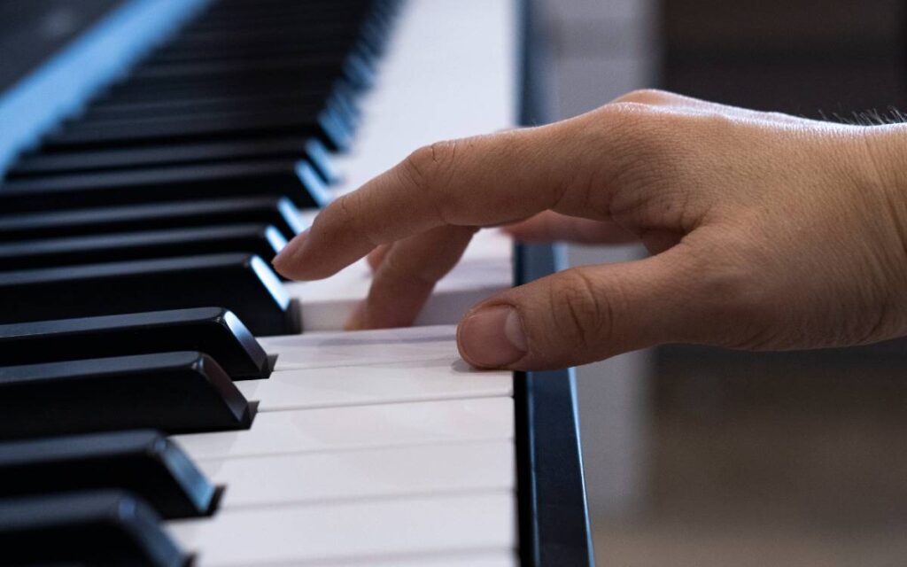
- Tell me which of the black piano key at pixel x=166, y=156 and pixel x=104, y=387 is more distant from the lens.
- The black piano key at pixel x=166, y=156
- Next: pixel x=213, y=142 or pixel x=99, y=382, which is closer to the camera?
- Pixel x=99, y=382
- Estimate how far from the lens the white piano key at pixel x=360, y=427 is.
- 281 millimetres
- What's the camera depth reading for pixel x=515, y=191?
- 316 millimetres
